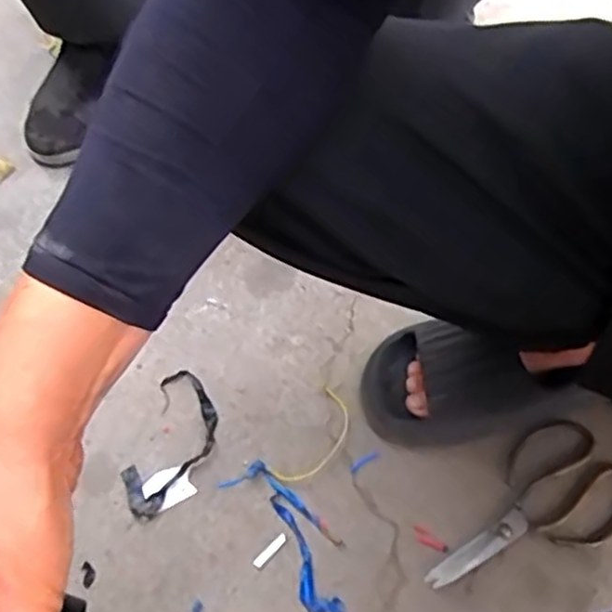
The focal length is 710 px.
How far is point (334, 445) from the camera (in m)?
0.68
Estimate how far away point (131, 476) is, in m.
0.68
